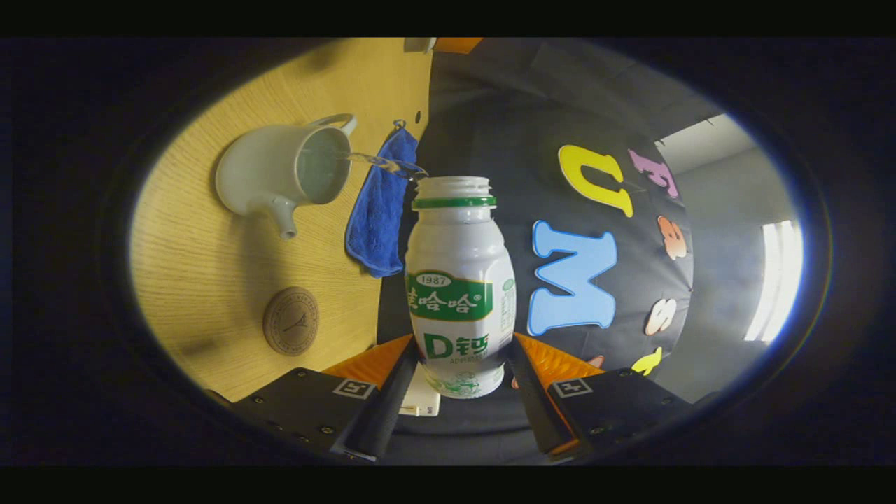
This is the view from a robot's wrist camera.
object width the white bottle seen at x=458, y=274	53 mm.
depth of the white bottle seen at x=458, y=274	88 mm.
